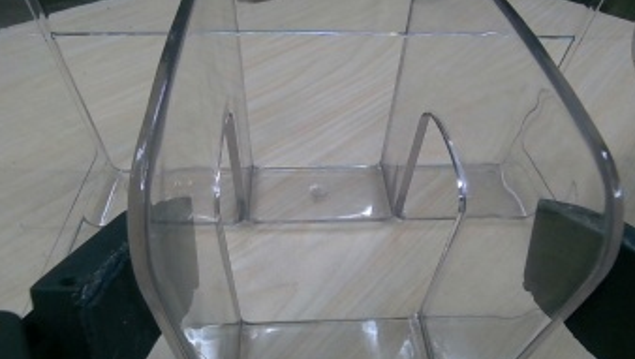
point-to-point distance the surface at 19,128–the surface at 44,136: 0.02 metres.
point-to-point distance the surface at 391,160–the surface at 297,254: 0.08 metres.
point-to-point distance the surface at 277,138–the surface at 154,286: 0.21 metres.
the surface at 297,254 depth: 0.21 metres.
